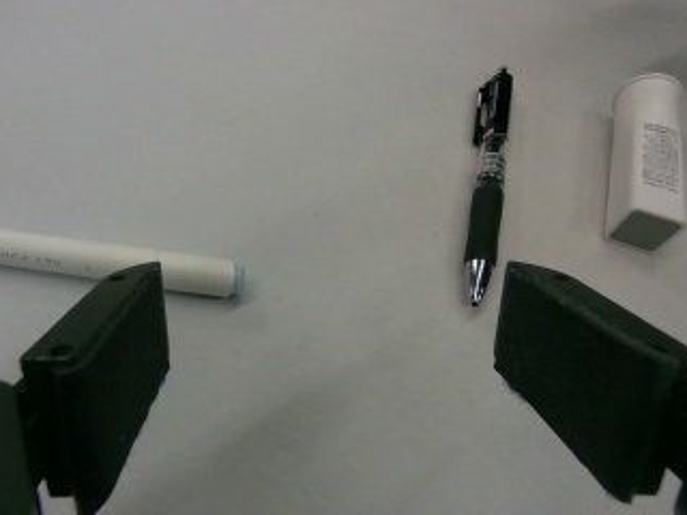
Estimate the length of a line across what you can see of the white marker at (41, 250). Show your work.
True span ≈ 1.3 cm
Endpoints: (38, 272), (44, 234)
Span in pixels = √((44 − 38)² + (272 − 234)²) = 38 px
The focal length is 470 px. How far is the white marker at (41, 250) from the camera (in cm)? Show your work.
Distance from the camera = focal length × true span ÷ span in pixels = 470 × 1.3 ÷ 38 = 16.1 cm
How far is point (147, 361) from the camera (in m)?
0.09
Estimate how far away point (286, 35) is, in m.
0.26
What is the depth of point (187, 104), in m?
0.22
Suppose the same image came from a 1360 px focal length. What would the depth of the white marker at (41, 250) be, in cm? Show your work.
Distance from the camera = focal length × true span ÷ span in pixels = 1360 × 1.3 ÷ 38 = 46.5 cm
